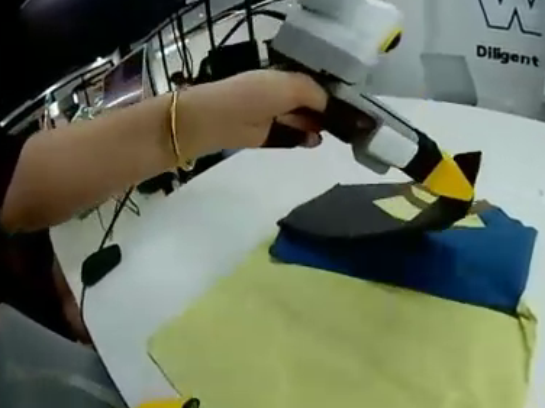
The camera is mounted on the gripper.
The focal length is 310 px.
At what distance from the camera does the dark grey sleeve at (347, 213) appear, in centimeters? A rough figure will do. approximately 42 cm
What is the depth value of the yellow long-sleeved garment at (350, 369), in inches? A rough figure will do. approximately 9 in
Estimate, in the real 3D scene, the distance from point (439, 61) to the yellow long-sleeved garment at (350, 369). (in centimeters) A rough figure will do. approximately 208 cm
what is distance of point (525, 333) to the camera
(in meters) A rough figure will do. approximately 0.19 m
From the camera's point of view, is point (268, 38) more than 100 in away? yep
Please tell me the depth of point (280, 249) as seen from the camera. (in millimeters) approximately 394 mm
